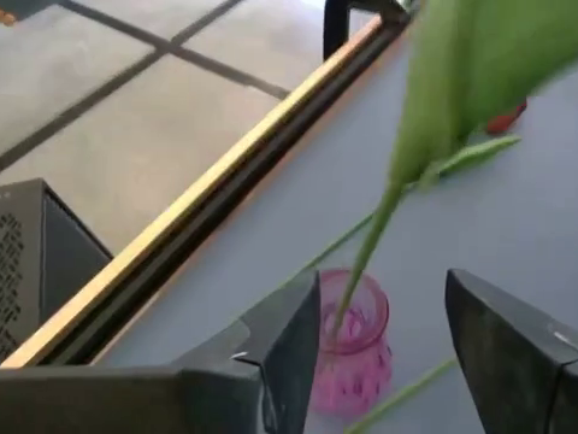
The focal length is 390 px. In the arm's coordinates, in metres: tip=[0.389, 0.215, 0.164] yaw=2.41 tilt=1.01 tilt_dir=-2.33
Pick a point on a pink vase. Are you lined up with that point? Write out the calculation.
Pink vase: pixel (352, 377)
Going straight down, the gripper lands at: (358, 385)
Offset right in the picture ≈ -0.003 m
Offset up in the picture ≈ 0.002 m
Picture right, in the arm's axes = (cos(yaw), sin(yaw)) = (cos(2.41), sin(2.41)) = (-0.744, 0.668)
Picture up, in the arm's axes = (-sin(yaw), cos(yaw)) = (-0.668, -0.744)
Move = offset right * picture right + offset up * picture up = -0.003 * (-0.744, 0.668) + 0.002 * (-0.668, -0.744) = (0.001, -0.003) m
New position = tip + move = (0.389, 0.215) + (0.001, -0.003) = (0.390, 0.212) m
Length of the move = sqrt(0.001^2 + (-0.003)^2) = 0.003 m
Lined up (within 0.02 m)? 0.003 < 0.02, so yes
